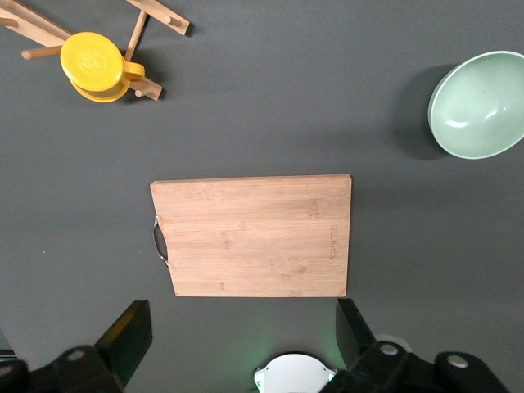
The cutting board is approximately 324 mm in width.
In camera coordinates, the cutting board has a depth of 555 mm.
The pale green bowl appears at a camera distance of 445 mm.
